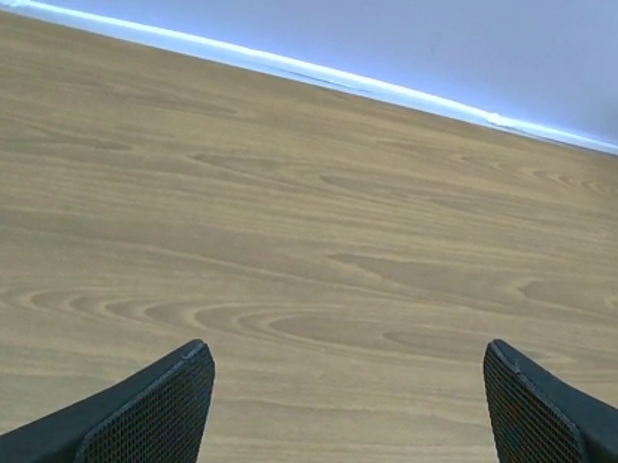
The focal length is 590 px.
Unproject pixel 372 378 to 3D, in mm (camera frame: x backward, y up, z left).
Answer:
(-448, -115, -50)

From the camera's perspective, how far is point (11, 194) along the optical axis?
0.483 meters

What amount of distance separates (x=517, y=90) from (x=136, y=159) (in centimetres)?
44.3

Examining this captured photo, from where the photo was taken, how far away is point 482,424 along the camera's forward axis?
44.2 centimetres

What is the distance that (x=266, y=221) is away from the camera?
1.717 feet

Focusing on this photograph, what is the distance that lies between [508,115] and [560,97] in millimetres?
65

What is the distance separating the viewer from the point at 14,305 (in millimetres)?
425

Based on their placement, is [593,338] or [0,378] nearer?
[0,378]

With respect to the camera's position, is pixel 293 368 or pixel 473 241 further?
pixel 473 241

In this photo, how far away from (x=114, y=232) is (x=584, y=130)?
58.1 centimetres

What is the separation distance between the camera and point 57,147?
524 millimetres

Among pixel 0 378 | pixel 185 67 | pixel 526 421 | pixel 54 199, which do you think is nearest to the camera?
pixel 526 421

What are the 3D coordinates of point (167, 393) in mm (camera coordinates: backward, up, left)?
(-119, -33, 28)

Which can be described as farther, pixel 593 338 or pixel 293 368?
pixel 593 338

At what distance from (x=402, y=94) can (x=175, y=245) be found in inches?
13.55

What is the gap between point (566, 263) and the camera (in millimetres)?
579

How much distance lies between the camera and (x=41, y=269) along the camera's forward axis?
1.468 ft

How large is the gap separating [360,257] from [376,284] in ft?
0.098

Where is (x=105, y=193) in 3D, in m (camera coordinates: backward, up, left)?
(-0.505, 0.030, 0.167)

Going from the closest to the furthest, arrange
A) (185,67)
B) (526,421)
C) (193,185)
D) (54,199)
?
(526,421) → (54,199) → (193,185) → (185,67)

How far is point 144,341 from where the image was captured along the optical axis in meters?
0.428

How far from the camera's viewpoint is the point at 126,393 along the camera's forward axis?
10.8 cm
